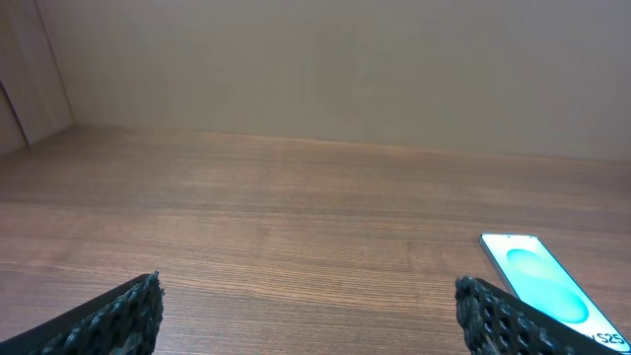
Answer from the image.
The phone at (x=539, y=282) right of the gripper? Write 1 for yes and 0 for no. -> 1
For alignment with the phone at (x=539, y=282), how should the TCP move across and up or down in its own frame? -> 8.9 in to the right, 6.4 in down.
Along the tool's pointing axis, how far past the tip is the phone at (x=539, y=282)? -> 6.7 in.
